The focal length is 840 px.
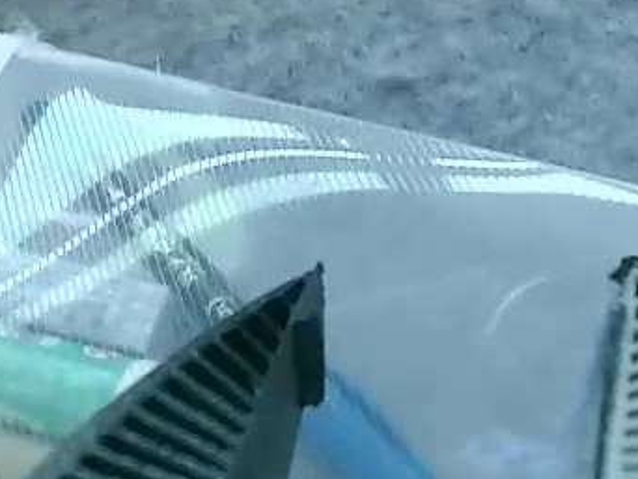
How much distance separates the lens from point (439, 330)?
192 millimetres

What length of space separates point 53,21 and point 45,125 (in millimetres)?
40

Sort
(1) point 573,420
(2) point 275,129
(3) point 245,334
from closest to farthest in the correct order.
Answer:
1. (3) point 245,334
2. (1) point 573,420
3. (2) point 275,129

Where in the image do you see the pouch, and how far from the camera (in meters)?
(497, 215), 0.204 meters

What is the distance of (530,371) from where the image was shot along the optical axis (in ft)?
0.610

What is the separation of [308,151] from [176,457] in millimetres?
132

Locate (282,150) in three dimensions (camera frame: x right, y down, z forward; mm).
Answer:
(-10, -23, 219)

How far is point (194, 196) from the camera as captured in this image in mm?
215

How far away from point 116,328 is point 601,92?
13.7 centimetres

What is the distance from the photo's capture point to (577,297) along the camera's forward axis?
19.2 centimetres

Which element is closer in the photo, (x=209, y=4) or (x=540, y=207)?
(x=540, y=207)

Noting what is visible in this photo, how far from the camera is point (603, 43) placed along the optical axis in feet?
0.748

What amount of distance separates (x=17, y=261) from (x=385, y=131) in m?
0.097

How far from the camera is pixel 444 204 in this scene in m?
0.207

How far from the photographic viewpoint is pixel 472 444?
0.180 m

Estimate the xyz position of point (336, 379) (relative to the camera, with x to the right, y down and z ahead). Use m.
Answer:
(0.004, 0.031, 0.190)

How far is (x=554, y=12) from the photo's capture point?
235 mm

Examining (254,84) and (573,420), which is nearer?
(573,420)
